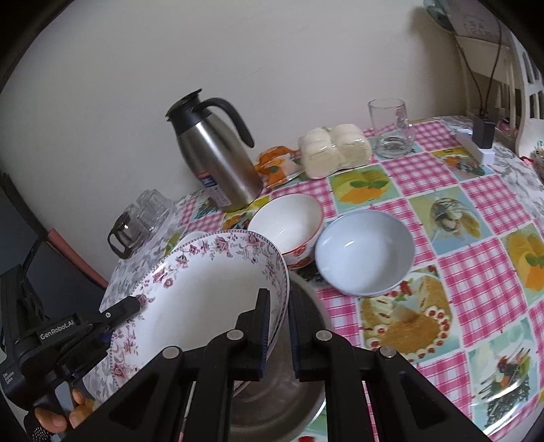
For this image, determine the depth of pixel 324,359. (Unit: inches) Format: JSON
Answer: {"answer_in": 2.7}
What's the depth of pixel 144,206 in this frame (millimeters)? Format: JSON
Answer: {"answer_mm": 548}
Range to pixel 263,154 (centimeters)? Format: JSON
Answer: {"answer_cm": 49.7}
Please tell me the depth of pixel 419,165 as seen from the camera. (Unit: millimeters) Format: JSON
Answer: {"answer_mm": 321}
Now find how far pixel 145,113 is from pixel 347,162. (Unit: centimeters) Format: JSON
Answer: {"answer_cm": 60.4}
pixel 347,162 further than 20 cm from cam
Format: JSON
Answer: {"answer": true}
